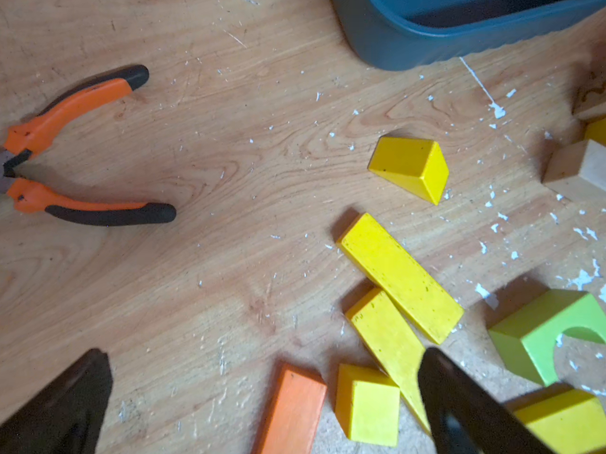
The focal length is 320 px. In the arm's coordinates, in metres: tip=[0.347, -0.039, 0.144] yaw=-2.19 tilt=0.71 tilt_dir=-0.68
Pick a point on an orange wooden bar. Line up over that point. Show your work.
Orange wooden bar: pixel (287, 420)
Going straight down, the gripper lands at: (254, 309)
Error right in the picture: about 0.020 m
Error up in the picture: about -0.059 m
Picture right, in the arm's axes = (cos(yaw), sin(yaw)) = (cos(-2.19), sin(-2.19)) = (-0.580, -0.814)
Picture up, in the arm's axes = (-sin(yaw), cos(yaw)) = (0.814, -0.580)
Move = error right * picture right + error up * picture up = 0.020 * (-0.580, -0.814) + (-0.059) * (0.814, -0.580) = (-0.060, 0.018) m
Target = tip + move = (0.347, -0.039) + (-0.060, 0.018) = (0.287, -0.021) m
Length of the move = sqrt((-0.060)^2 + 0.018^2) = 0.063 m
Lined up before the move (within 0.02 m)? 0.063 >= 0.02, so no
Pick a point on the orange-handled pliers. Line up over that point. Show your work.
Orange-handled pliers: pixel (28, 195)
Going straight down, the gripper lands at: (254, 309)
Error right in the picture: about -0.147 m
Error up in the picture: about 0.071 m
Picture right, in the arm's axes = (cos(yaw), sin(yaw)) = (cos(-2.19), sin(-2.19)) = (-0.580, -0.814)
Picture up, in the arm's axes = (-sin(yaw), cos(yaw)) = (0.814, -0.580)
Move = error right * picture right + error up * picture up = -0.147 * (-0.580, -0.814) + 0.071 * (0.814, -0.580) = (0.143, 0.078) m
Target = tip + move = (0.347, -0.039) + (0.143, 0.078) = (0.490, 0.039) m
Length of the move = sqrt(0.143^2 + 0.078^2) = 0.163 m
Lined up before the move (within 0.02 m)? 0.163 >= 0.02, so no
